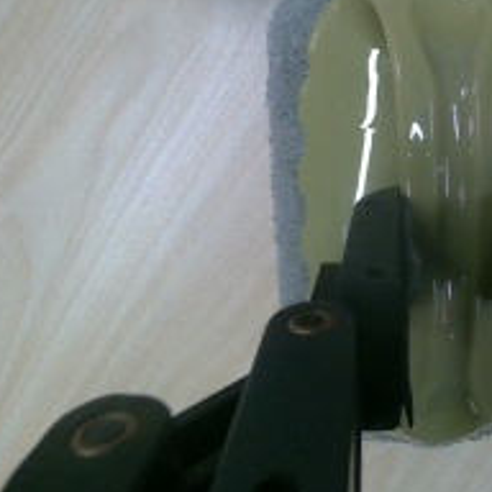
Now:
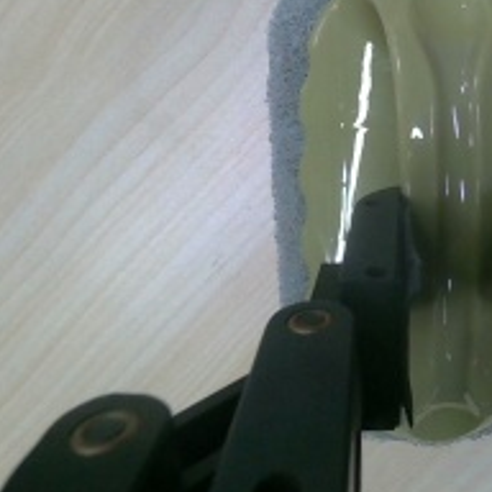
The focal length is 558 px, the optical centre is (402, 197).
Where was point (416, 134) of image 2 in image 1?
moved
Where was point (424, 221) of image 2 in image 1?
moved
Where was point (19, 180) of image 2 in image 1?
out of view
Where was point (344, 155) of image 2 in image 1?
moved
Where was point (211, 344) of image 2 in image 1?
[17, 80]
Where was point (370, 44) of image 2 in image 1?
moved
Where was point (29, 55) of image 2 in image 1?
out of view
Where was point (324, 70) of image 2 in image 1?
moved
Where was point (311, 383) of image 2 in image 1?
on the gripper
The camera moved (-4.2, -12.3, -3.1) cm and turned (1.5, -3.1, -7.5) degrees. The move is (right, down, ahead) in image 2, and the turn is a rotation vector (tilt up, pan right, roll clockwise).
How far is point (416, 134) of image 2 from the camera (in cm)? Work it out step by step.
Same point in image 1: it moved, so can't triangulate
Depth by eye ≈ 10.0 cm
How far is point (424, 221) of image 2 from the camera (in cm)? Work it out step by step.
Same point in image 1: it moved, so can't triangulate
Depth by eye ≈ 10.3 cm
